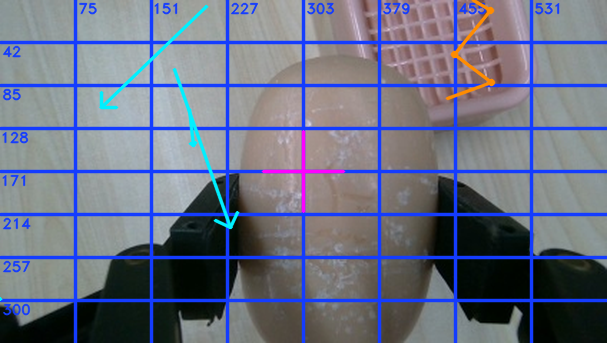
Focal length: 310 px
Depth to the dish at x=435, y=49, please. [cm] 16.4
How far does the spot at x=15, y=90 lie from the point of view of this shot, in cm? 17.4
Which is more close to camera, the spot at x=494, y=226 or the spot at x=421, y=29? spot at x=494, y=226
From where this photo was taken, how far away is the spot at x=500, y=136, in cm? 17.9
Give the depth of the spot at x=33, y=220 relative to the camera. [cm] 17.0
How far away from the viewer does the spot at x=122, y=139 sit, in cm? 17.4
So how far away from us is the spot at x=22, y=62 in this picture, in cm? 17.5
